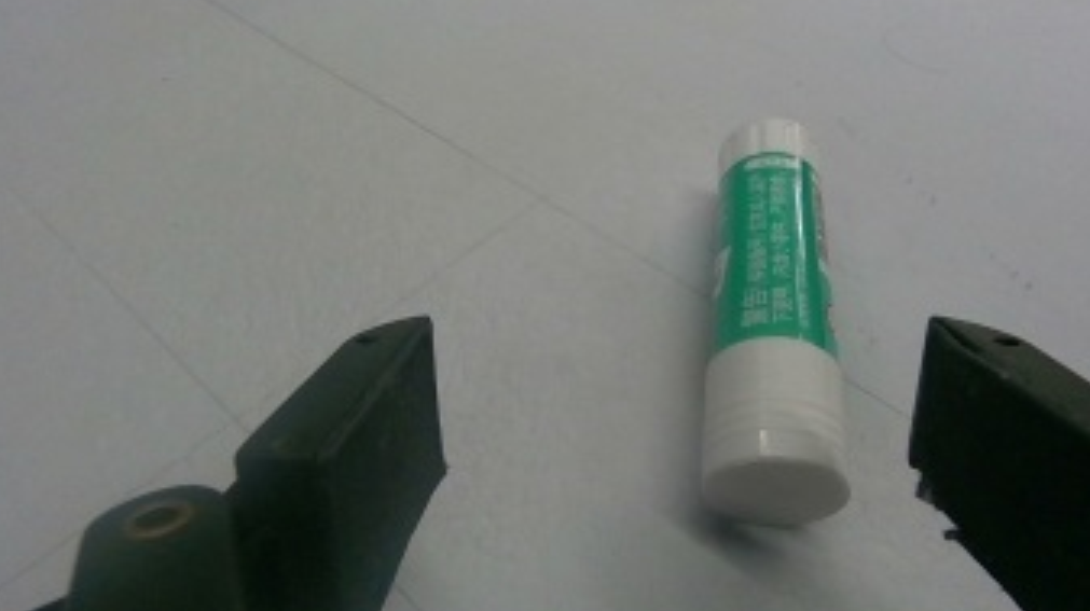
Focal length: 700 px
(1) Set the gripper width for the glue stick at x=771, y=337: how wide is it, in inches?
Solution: 0.9 inches
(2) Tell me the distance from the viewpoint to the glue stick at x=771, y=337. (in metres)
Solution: 0.131 metres
